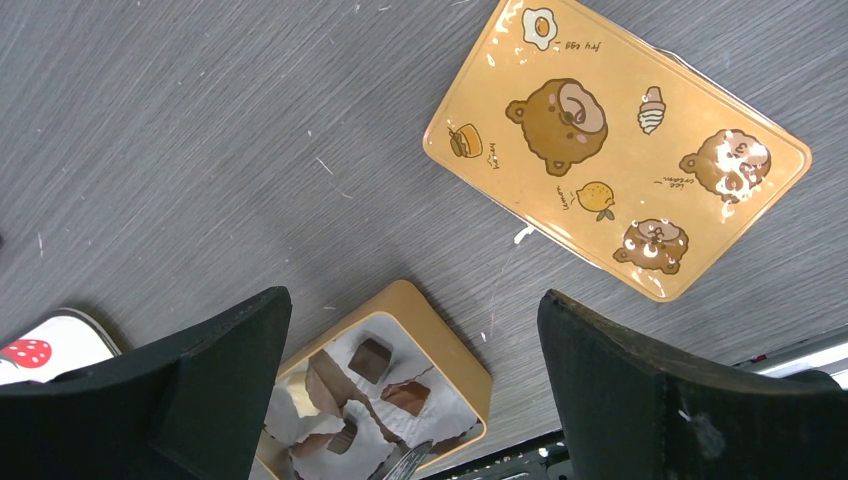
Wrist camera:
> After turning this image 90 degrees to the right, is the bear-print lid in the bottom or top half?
bottom
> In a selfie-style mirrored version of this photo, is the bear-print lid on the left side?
yes
